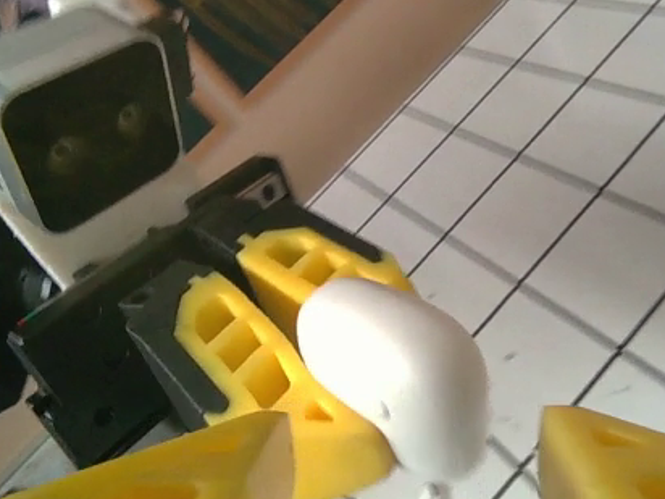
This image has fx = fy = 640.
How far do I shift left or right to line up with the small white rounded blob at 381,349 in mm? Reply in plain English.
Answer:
Measured left/right from the fingertips, the small white rounded blob at 381,349 sits 6 mm to the left.
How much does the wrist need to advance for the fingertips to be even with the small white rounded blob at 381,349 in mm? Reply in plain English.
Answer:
Moving straight along its axis, the tool tip reaches the level of the small white rounded blob at 381,349 after 29 mm.
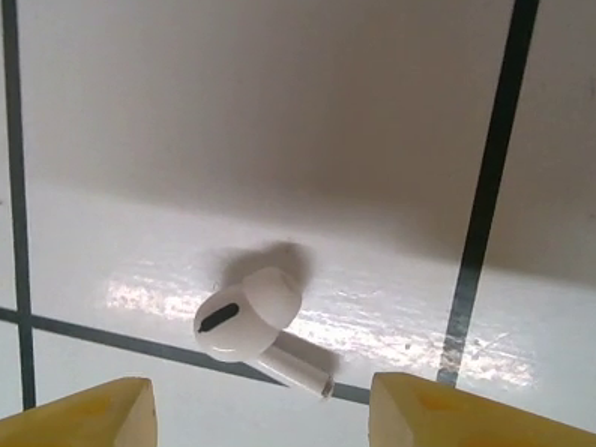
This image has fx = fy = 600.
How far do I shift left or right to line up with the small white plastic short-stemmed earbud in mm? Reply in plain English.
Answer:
Measured left/right from the fingertips, the small white plastic short-stemmed earbud sits 4 mm to the left.
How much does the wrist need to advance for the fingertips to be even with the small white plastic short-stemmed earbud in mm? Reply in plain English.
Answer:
Moving straight along its axis, the tool tip reaches the level of the small white plastic short-stemmed earbud after 27 mm.
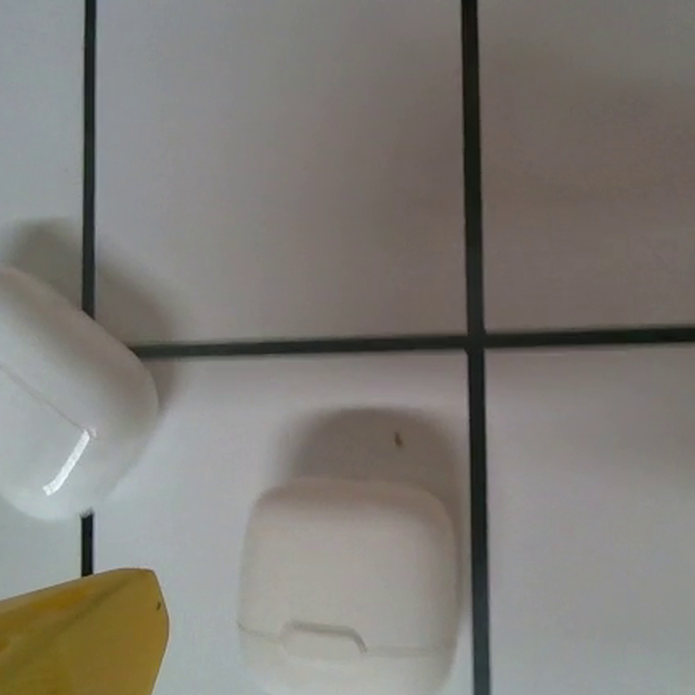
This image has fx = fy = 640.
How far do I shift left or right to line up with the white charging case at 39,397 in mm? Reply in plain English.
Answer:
Measured left/right from the fingertips, the white charging case at 39,397 sits 93 mm to the left.
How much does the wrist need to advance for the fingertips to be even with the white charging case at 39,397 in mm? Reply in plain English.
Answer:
Moving straight along its axis, the tool tip reaches the level of the white charging case at 39,397 after 55 mm.
